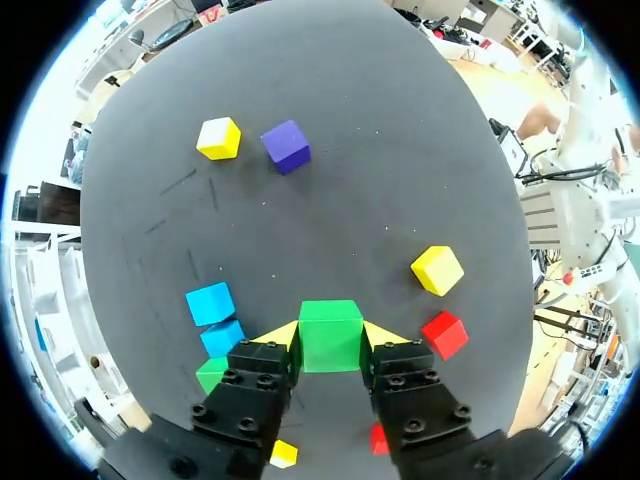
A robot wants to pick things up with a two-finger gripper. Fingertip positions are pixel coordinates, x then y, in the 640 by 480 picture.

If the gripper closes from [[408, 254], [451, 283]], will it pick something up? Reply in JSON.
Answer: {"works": true}

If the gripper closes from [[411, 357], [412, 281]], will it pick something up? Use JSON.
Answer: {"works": false, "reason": "finger_hits_object"}

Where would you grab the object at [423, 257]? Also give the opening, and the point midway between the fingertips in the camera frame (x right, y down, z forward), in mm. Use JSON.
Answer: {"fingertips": [[430, 310], [431, 226]], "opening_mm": 76, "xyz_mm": [92, 22, 172]}

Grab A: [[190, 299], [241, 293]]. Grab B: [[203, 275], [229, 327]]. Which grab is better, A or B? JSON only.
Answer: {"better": "A", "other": "blocked"}

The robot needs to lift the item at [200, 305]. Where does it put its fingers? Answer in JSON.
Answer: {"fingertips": [[185, 302], [247, 287]]}

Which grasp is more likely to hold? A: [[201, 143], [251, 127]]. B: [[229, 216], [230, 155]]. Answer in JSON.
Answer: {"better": "A", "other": "finger_hits_object"}

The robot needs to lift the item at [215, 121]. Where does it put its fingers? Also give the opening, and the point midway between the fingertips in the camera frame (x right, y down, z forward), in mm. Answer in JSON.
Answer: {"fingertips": [[220, 173], [233, 117]], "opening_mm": 64, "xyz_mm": [-101, -99, 171]}

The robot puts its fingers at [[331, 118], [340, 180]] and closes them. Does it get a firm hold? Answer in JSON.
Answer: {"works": false, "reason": "misses"}

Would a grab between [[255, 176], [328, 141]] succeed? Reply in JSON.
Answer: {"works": true}

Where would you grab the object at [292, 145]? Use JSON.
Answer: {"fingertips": [[263, 167], [314, 139]]}

